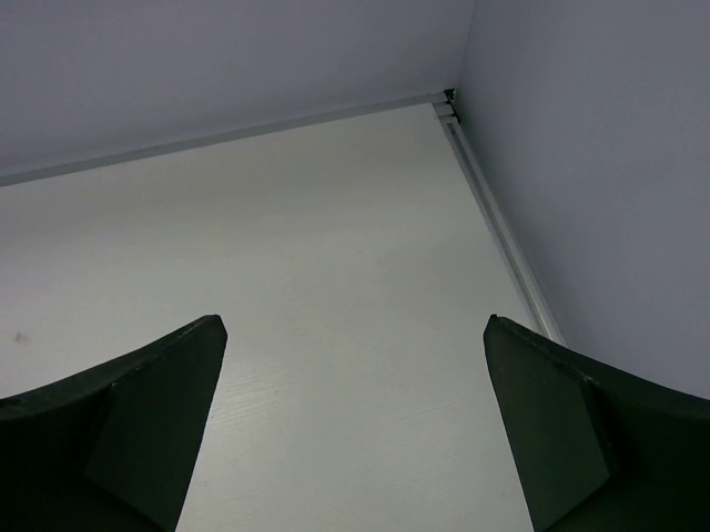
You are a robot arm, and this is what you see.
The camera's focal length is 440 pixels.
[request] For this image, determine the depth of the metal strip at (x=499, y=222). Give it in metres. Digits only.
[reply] 0.600
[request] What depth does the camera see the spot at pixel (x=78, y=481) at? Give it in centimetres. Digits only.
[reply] 7.3
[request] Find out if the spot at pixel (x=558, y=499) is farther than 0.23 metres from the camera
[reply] no
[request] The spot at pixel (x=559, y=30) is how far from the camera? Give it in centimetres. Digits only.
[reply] 44.2
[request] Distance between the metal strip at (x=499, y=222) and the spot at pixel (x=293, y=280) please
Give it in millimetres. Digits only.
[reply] 292
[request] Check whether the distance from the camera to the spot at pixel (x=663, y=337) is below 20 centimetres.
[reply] no
